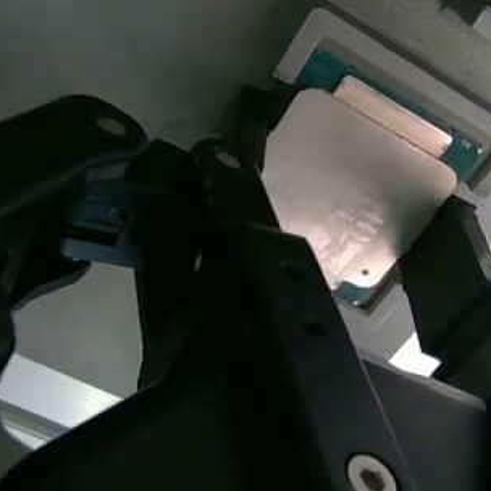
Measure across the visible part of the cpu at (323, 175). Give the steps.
Physical span ≈ 4.3 cm
Opposite edges: (271, 134), (411, 244)
Span in the image = √((411 - 271)² + (244 - 134)²) = 178 px
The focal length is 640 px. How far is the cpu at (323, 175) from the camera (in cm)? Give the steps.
Depth = focal length × physical span / span in the image = 640 × 4.3 / 178 = 15.5 cm
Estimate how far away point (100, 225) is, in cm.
10.3
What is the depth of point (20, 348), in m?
0.187
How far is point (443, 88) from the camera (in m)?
0.139
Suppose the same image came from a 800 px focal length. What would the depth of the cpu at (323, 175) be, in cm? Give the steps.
Depth = focal length × physical span / span in the image = 800 × 4.3 / 178 = 19.3 cm
